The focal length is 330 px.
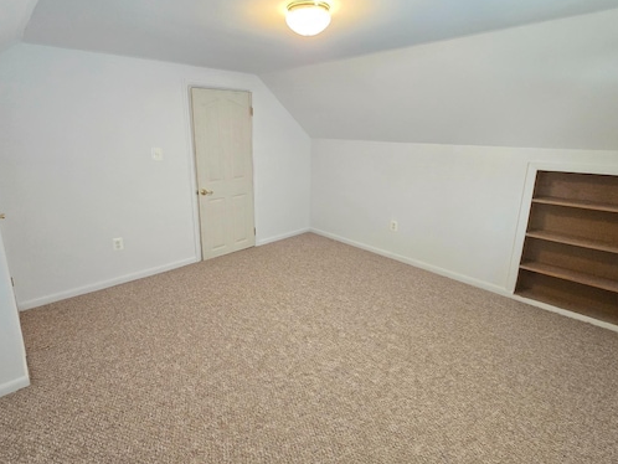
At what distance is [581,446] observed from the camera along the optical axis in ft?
5.63

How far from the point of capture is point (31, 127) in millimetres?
2358

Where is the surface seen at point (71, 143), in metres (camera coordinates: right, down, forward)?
(-1.98, -0.74, 2.56)

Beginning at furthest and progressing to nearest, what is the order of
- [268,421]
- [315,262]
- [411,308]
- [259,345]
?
[315,262] → [411,308] → [259,345] → [268,421]

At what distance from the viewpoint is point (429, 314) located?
2781mm

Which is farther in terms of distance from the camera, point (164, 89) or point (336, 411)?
point (164, 89)

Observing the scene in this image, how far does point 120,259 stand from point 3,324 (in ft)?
4.43

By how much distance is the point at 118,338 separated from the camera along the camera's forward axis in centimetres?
234

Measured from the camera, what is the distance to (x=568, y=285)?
3140 mm

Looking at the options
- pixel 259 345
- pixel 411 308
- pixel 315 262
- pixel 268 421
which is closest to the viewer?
pixel 268 421

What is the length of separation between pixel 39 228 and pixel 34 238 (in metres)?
0.09

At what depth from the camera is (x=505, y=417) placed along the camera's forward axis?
6.08 feet

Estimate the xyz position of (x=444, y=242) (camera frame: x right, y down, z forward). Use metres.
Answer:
(1.39, 0.09, 3.45)

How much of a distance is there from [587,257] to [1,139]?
4795mm

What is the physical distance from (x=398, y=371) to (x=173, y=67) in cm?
316

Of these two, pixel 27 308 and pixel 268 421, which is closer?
pixel 268 421

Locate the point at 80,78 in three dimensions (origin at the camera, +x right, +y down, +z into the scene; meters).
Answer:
(-1.87, -1.26, 2.48)

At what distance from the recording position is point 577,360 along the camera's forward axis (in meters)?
2.30

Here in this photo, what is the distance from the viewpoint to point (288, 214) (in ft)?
14.8

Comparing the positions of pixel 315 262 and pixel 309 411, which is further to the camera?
pixel 315 262

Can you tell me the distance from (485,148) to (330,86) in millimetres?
1558

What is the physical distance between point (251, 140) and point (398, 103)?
1710 millimetres

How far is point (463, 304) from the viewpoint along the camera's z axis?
2.95 meters
